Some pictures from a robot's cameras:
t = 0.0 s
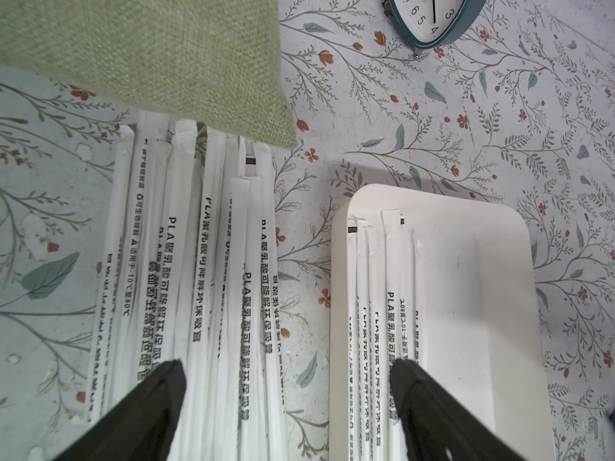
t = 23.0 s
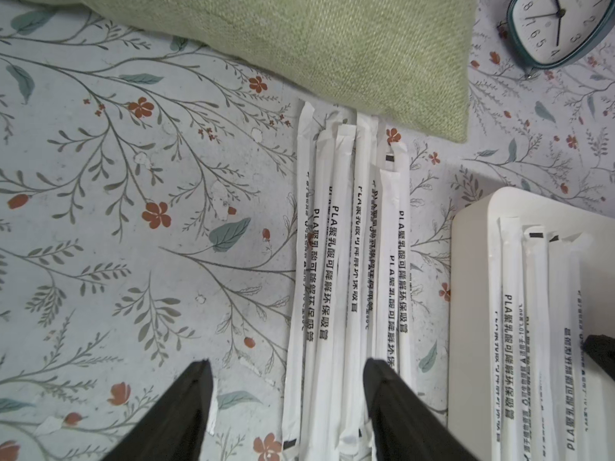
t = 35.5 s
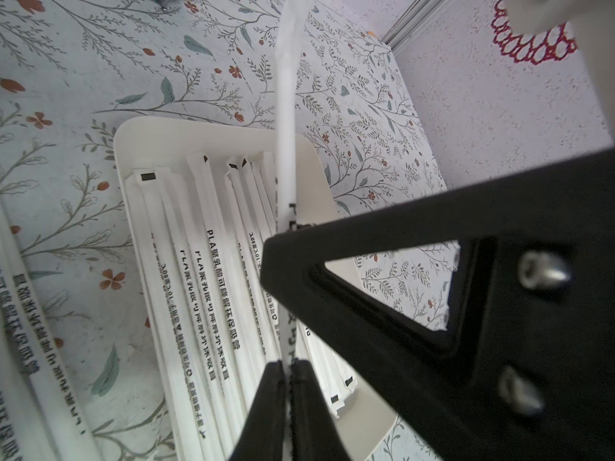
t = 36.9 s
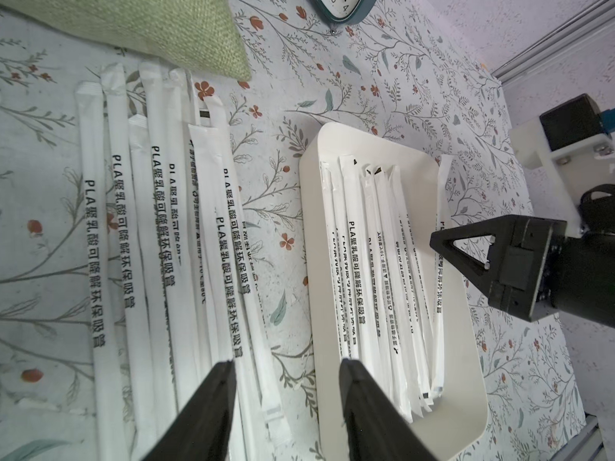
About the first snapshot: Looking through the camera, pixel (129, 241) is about 16.3 centimeters away.
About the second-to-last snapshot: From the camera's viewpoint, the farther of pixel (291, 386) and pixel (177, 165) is pixel (177, 165).
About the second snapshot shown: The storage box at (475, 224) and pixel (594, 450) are 20.2 centimeters apart.
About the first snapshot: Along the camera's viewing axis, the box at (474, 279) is 25.7 centimeters out.
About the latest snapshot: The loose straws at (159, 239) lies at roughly 16.1 centimeters from the camera.
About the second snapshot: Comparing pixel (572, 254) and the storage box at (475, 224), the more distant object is pixel (572, 254).
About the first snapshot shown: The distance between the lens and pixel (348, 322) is 18.0 centimeters.
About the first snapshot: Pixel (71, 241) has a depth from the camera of 15.3 centimeters.
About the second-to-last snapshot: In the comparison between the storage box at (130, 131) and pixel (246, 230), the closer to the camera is the storage box at (130, 131).
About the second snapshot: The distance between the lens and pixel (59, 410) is 13.8 centimeters.
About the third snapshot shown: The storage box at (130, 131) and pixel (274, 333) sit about 17.1 centimeters from each other.
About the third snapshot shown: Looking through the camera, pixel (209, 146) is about 21.4 centimeters away.
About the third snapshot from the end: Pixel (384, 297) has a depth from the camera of 19.1 centimeters.
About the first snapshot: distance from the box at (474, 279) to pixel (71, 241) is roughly 32.6 centimeters
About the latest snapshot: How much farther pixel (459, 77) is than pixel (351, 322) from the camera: 29.5 centimeters.
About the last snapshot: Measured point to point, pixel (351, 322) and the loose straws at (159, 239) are 16.0 centimeters apart.
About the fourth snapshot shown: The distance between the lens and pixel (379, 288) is 25.1 centimeters.
